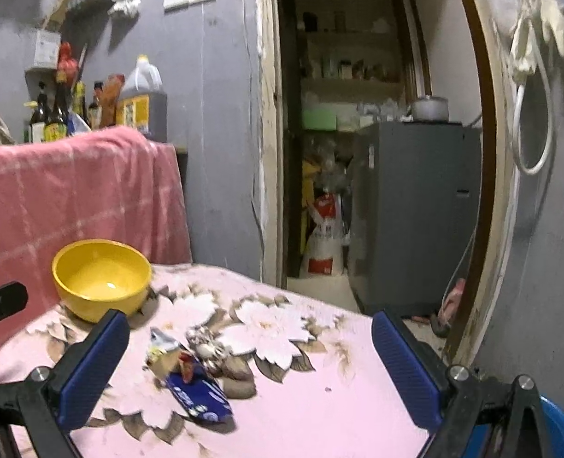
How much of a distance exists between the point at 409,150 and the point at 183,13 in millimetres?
907

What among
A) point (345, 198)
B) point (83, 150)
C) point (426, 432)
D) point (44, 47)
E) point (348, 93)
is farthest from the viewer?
point (348, 93)

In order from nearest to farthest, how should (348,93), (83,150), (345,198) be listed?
(83,150) → (345,198) → (348,93)

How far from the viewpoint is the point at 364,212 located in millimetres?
1255

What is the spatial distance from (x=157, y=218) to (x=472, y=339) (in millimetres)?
1030

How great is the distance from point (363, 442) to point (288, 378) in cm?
10.4

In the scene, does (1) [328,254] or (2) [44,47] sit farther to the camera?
(1) [328,254]

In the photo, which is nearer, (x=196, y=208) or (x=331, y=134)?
(x=196, y=208)

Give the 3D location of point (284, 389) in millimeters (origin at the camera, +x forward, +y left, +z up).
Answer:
(244, -6, -155)

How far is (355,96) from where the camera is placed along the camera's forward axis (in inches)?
71.57

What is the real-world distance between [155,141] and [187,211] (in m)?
0.24

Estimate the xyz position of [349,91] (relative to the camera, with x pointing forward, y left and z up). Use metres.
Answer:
(1.802, -0.500, 0.963)

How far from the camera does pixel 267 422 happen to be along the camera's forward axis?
0.670 ft

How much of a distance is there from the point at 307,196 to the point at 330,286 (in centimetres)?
52.7

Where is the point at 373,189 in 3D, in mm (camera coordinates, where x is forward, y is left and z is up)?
(1099, -370, 157)

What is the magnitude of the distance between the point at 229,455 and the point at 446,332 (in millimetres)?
1144

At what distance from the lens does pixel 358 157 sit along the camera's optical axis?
132.7 centimetres

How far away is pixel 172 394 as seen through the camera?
0.735 feet

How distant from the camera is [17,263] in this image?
0.778 feet

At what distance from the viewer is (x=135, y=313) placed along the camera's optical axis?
1.090 ft

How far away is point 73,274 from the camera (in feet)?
1.04

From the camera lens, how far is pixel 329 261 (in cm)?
165.4

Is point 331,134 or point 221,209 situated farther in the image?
point 331,134
